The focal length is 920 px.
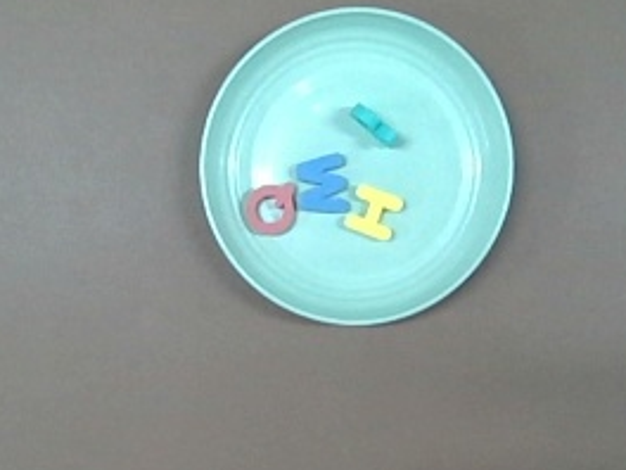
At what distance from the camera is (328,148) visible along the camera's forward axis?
62.0 centimetres

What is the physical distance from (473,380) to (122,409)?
24.1cm

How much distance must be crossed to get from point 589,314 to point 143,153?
12.54 inches

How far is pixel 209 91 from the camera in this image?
0.624 meters

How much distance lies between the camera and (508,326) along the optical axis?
62.4 cm

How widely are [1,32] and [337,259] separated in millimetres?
268

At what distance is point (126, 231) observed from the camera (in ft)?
2.038

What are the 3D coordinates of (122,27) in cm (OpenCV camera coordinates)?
(-12.6, -13.4, 62.5)

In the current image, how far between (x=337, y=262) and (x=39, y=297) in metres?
0.204

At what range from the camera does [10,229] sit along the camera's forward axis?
24.41 inches

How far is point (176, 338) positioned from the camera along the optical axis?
0.620 m

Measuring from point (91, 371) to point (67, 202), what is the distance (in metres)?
0.114

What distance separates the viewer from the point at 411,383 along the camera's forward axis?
62.2cm

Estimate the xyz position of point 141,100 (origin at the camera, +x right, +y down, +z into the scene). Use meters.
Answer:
(-0.114, -0.087, 0.624)

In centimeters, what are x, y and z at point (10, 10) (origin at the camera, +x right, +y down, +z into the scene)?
(-19.9, -14.6, 62.4)

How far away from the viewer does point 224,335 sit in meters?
0.620

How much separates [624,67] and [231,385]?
33.5cm

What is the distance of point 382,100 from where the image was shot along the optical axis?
62.1cm
